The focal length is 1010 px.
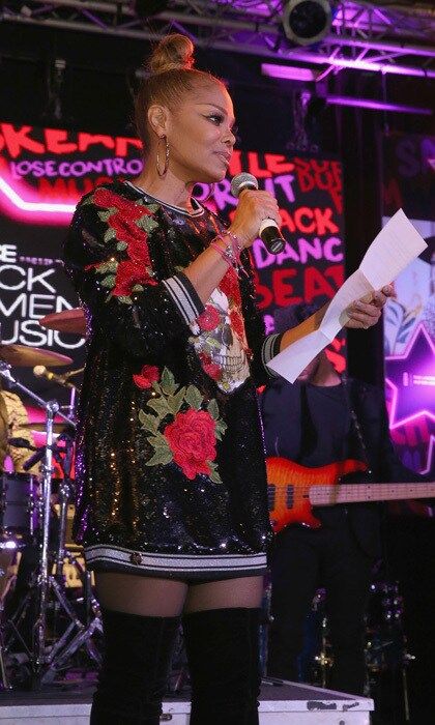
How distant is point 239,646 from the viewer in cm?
177

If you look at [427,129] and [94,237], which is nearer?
[94,237]

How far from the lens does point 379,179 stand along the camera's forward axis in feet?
23.1

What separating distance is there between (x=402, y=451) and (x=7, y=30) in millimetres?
3812

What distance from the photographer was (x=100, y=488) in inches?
69.3

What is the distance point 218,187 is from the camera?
6.57 metres

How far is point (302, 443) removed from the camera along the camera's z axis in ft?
14.8

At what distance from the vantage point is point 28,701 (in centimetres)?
287

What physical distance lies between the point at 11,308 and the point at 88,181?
0.95 metres

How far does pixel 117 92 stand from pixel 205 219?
16.5 ft

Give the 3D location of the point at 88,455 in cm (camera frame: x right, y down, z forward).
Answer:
(-23, 16, 179)

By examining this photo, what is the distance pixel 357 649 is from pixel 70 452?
1630 millimetres

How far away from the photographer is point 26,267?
6094mm

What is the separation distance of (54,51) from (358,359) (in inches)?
113

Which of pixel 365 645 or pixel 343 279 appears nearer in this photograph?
pixel 365 645

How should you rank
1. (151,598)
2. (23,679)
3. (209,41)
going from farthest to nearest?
(209,41)
(23,679)
(151,598)

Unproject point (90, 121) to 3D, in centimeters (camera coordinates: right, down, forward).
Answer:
(-83, -158, 665)

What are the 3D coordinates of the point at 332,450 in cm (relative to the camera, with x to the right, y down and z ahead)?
(51, 39, 450)

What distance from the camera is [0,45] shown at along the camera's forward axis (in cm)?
659

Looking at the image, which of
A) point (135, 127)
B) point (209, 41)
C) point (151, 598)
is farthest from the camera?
point (209, 41)

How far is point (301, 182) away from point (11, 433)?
2.64 meters

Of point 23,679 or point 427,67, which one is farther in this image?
point 427,67

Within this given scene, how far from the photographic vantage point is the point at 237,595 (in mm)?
1780
